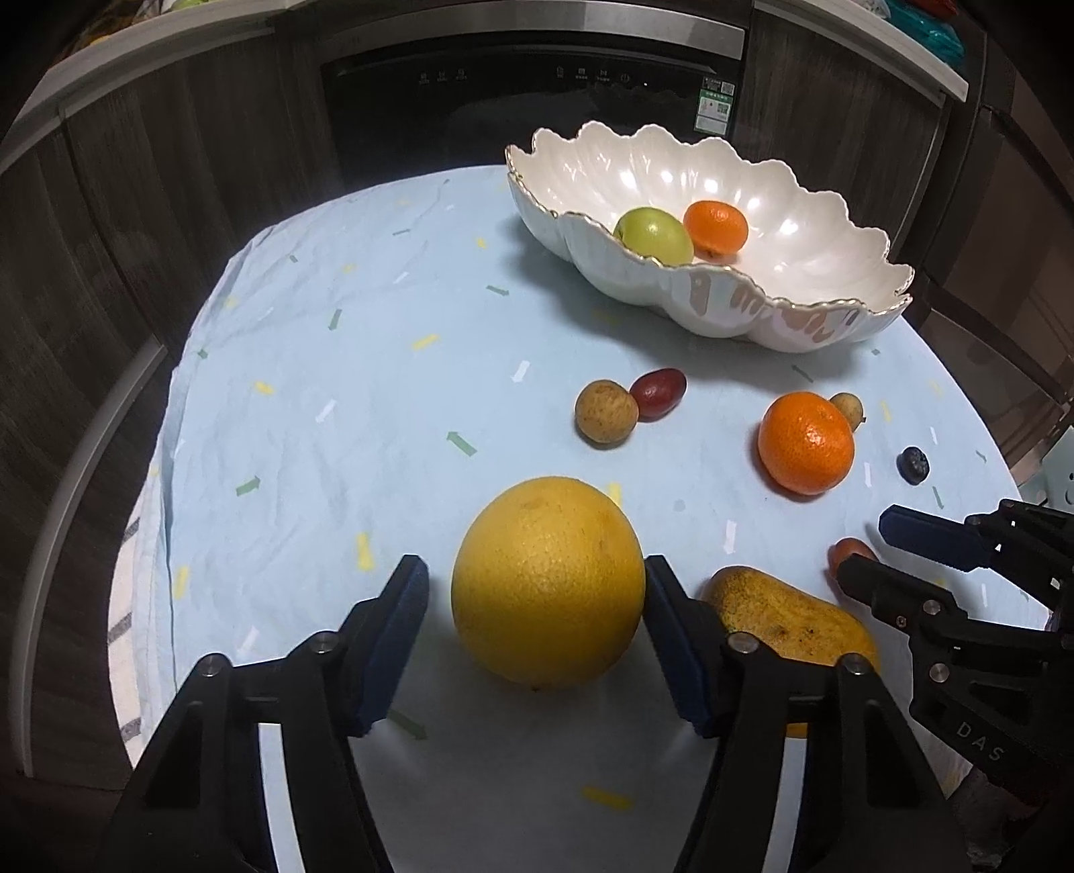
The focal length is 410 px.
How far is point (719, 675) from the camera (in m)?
0.068
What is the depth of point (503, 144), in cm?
46.1
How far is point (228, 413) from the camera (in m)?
0.176
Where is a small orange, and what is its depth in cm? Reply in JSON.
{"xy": [803, 438], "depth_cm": 13.8}
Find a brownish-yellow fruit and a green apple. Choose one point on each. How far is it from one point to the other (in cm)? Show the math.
Brownish-yellow fruit: pixel (550, 571), depth ≈ 8.9 cm
Green apple: pixel (650, 232), depth ≈ 18.9 cm
Gap in the image plane ≈ 15.5 cm
Depth gap = 18.9 - 8.9 = 10.0 cm
Distance = √(gap in the image plane² + depth gap²) = √(15.5² + 10.0²) = 18.4 cm
